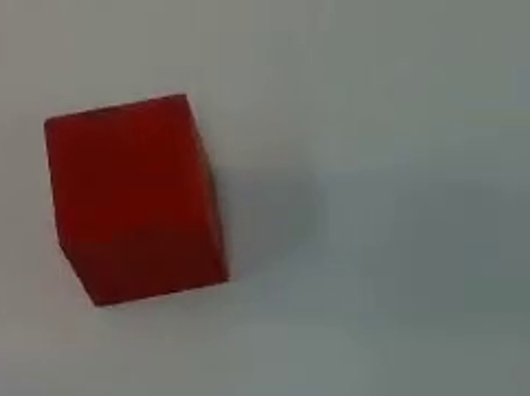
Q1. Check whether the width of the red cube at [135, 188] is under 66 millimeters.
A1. yes

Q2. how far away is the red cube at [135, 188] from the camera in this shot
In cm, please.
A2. 44.4 centimeters

